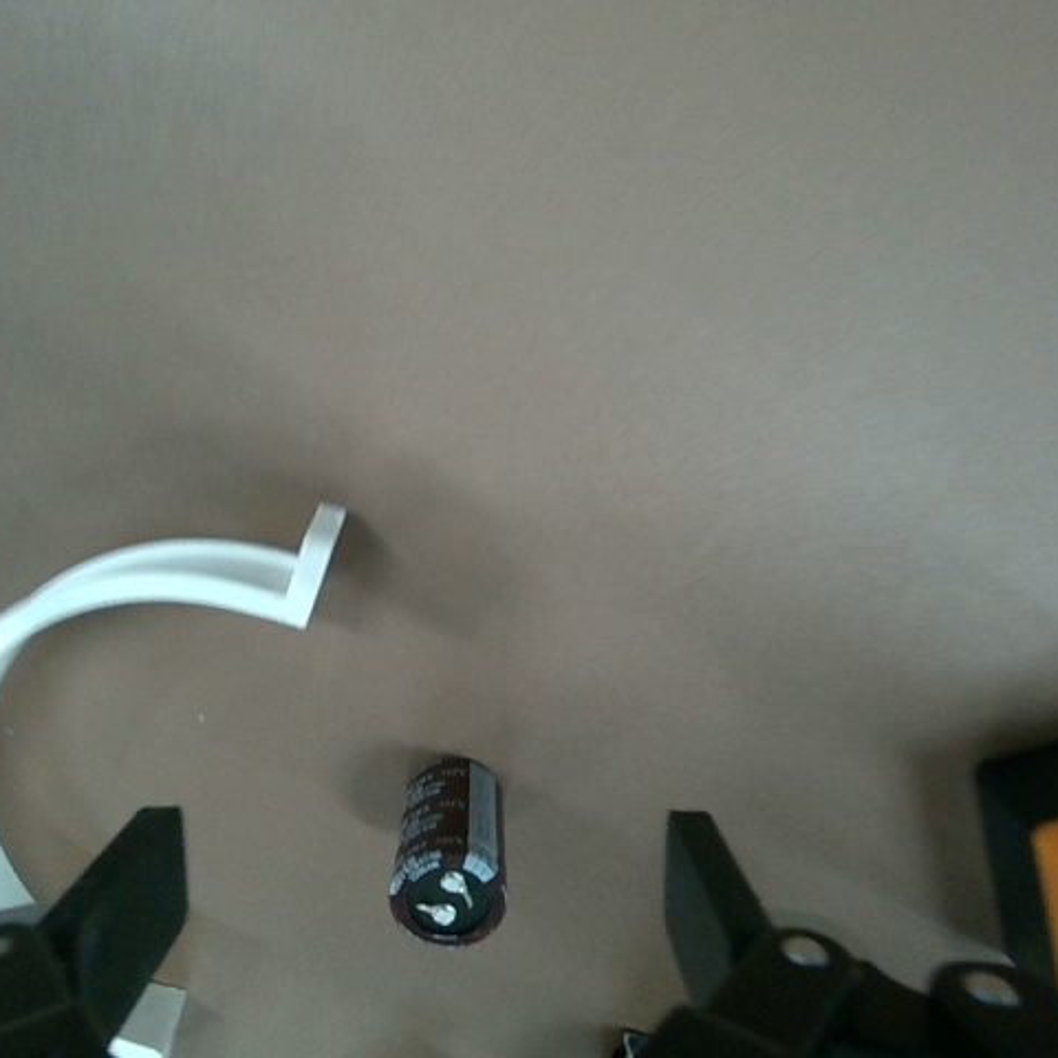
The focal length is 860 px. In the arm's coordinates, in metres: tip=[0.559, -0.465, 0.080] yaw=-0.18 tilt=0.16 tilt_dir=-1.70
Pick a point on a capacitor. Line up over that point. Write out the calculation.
Capacitor: pixel (450, 869)
Where the gripper would land: (439, 685)
Offset right in the image ≈ 0.003 m
Offset up in the image ≈ -0.030 m
Image right, in the arm's axes = (cos(yaw), sin(yaw)) = (cos(-0.18), sin(-0.18)) = (0.984, -0.179)
Image up, in the arm's axes = (-sin(yaw), cos(yaw)) = (0.179, 0.984)
Move = offset right × image right + offset up × image up = 0.003 × (0.984, -0.179) + (-0.030) × (0.179, 0.984) = (-0.002, -0.030) m
New position = tip + move = (0.559, -0.465) + (-0.002, -0.030) = (0.557, -0.495) m
Length of the move = √((-0.002)² + (-0.030)²) = 0.030 m
Already lined up (within 0.02 m)? 0.030 ≥ 0.02, so no
